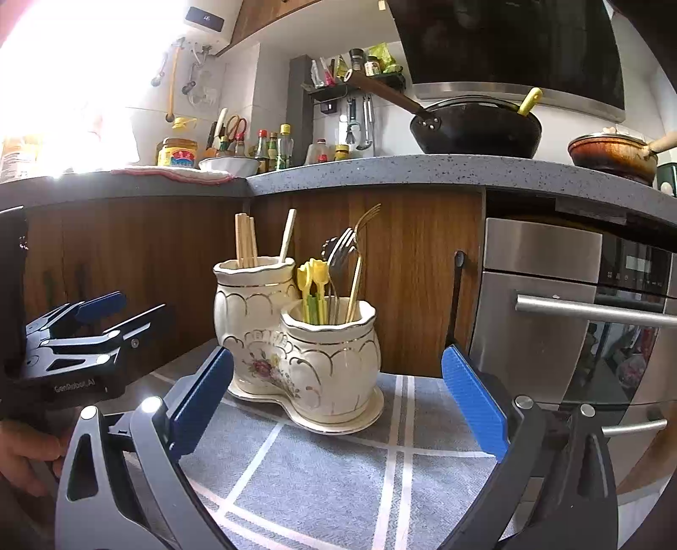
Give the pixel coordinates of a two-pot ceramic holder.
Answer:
(295, 337)

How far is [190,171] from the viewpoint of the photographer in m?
0.379

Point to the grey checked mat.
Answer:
[330, 477]

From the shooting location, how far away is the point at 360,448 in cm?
19.8

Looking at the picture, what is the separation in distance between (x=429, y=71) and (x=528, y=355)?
934mm

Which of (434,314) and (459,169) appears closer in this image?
(459,169)

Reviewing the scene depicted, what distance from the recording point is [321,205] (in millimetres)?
450

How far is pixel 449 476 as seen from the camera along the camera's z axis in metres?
0.152

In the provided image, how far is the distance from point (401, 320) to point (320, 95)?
3.227ft

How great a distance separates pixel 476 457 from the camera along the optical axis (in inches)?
6.54

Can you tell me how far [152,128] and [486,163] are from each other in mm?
1081

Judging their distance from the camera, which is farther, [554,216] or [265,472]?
[554,216]

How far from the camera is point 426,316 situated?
390mm

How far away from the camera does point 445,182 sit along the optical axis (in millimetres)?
314

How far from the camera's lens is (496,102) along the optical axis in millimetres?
369

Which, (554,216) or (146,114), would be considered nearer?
(554,216)

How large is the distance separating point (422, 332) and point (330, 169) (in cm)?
30.3

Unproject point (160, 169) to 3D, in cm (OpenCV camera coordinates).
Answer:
(-28.7, -17.6, 33.0)

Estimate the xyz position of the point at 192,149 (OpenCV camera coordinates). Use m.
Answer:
(-0.514, -0.460, 0.748)
